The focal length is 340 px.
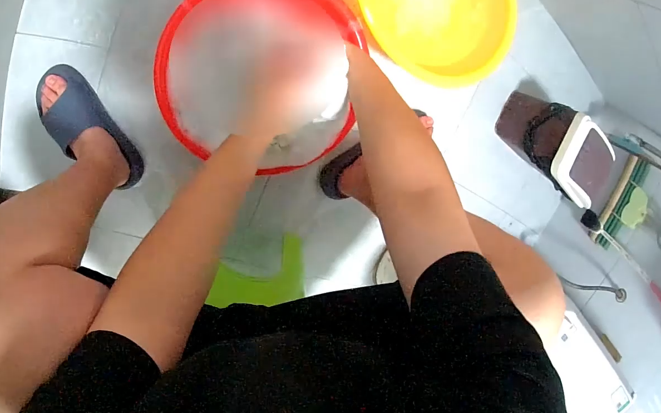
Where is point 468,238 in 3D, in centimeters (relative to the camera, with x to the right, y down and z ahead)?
(15.1, 3.1, 34.9)

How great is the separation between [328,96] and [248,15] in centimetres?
17.0

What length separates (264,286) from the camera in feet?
2.312

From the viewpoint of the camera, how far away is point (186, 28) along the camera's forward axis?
428 mm

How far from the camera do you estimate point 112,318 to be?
9.71 inches

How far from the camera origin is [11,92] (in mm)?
426

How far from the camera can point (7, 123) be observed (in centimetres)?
44.8

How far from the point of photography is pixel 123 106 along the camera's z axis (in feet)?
1.811

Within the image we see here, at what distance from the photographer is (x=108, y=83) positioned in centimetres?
51.9

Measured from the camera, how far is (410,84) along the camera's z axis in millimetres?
753

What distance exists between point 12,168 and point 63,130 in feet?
0.641

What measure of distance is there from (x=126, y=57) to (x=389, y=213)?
21.05 inches

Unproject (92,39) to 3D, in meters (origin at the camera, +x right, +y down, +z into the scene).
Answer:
(-0.407, -0.319, 0.457)

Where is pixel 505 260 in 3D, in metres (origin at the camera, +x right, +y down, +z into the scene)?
(0.238, 0.065, 0.414)

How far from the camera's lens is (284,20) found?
1.442 feet
